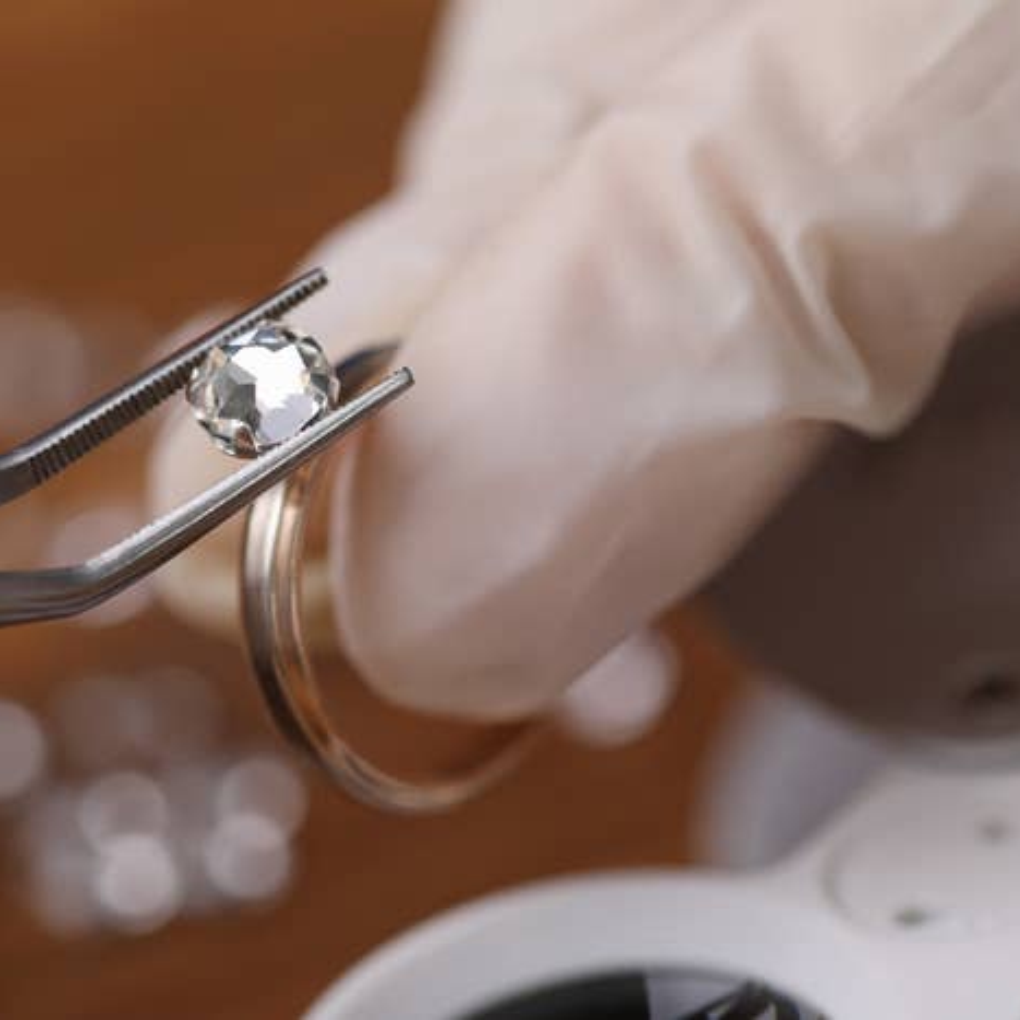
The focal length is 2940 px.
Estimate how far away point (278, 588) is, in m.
0.129
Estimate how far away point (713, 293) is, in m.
0.135
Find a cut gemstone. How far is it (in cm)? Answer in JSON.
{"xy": [261, 389], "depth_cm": 12.4}
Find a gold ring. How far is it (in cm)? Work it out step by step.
Location: (291, 645)
Opposite edges: (274, 488), (396, 811)
Apparent span = √((396 − 274)² + (811 − 488)²) = 345 px
True span ≈ 1.5 cm
Distance from the camera = focal length × true span ÷ apparent span = 2940 × 1.5 ÷ 345 = 12.8 cm
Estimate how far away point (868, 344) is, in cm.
13.9
